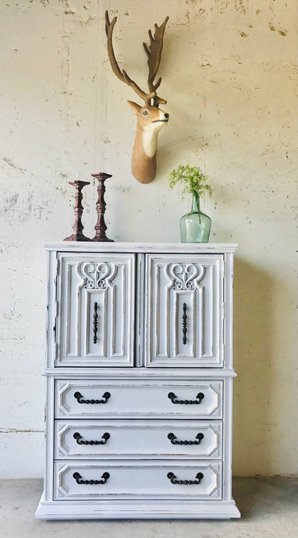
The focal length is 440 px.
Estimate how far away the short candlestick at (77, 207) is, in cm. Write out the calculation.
Opposite edges: (77, 180), (77, 241)
True span ≈ 35.0 cm
Span in pixels = 241 - 180 = 61 px
Depth = focal length × true span / span in pixels = 440 × 35.0 / 61 = 252.5 cm
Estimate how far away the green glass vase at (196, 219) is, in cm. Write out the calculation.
Opposite edges: (195, 192), (195, 243)
True span ≈ 29.7 cm
Span in pixels = 243 - 192 = 51 px
Depth = focal length × true span / span in pixels = 440 × 29.7 / 51 = 256.2 cm
